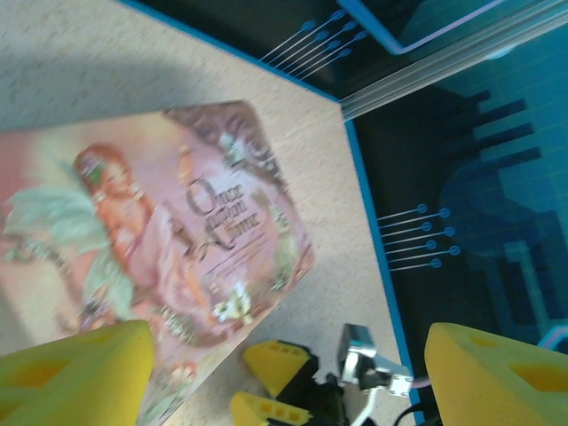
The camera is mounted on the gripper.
Subtracting the depth of the point at (111, 164) from that of the point at (292, 341) gives 0.219 m.
Measured from the camera, the closer of the point at (366, 382) and the point at (343, 235) is the point at (366, 382).
In camera coordinates, the point at (507, 83) has a depth of 0.595 m.
The distance from the point at (548, 57) to the point at (507, 83) is 0.064 m.
The estimated depth of the point at (548, 57) from the camera is 0.560 m.
The point at (310, 230) sits 0.519 m from the camera.
